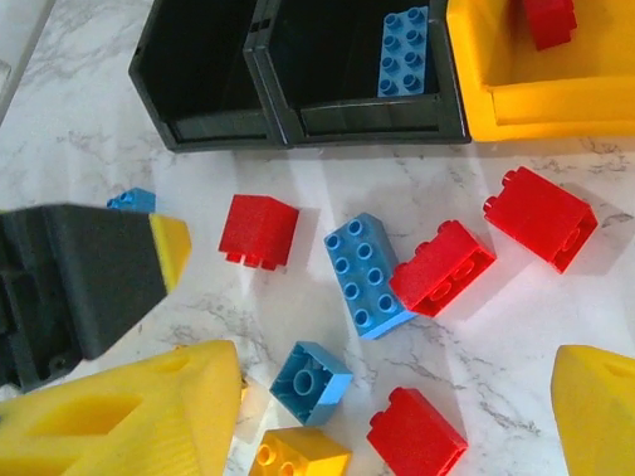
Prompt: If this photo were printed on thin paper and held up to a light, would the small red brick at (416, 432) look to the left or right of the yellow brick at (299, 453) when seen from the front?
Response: right

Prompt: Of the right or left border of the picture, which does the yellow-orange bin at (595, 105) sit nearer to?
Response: right

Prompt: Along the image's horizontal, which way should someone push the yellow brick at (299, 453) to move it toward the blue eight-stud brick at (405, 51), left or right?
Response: right

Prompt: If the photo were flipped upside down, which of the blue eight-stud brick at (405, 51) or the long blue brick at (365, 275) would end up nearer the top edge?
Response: the long blue brick

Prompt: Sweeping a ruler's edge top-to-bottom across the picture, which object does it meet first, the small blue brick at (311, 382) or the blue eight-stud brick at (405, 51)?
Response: the blue eight-stud brick

